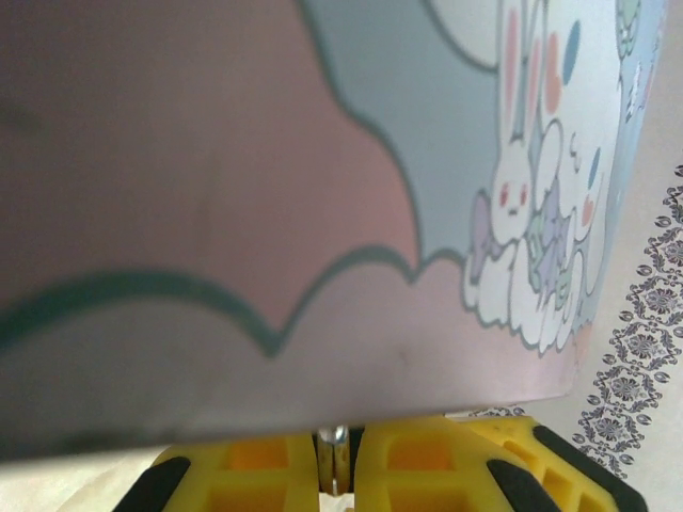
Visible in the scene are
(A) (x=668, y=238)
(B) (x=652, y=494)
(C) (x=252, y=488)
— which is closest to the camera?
(C) (x=252, y=488)

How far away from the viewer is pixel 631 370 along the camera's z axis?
0.52 metres

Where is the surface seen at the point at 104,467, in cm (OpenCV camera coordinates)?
(-6.8, 6.1, 12.2)

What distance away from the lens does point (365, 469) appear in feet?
0.20

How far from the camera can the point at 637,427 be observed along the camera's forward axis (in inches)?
20.42

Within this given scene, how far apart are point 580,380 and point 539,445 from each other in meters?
0.52

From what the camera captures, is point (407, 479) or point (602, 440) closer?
point (407, 479)

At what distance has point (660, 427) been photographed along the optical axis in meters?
0.51

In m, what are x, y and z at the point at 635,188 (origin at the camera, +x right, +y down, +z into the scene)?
(0.358, -0.085, 0.494)

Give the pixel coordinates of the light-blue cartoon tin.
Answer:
(320,213)

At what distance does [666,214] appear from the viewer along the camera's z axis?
1.579 feet

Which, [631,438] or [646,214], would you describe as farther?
[631,438]

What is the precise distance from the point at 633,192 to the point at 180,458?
0.59 m

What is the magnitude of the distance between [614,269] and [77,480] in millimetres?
579

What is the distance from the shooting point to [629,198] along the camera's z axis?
498 millimetres

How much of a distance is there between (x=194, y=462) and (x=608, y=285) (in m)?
0.58

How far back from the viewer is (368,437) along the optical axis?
0.228ft

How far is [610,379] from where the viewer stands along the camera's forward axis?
1.733ft
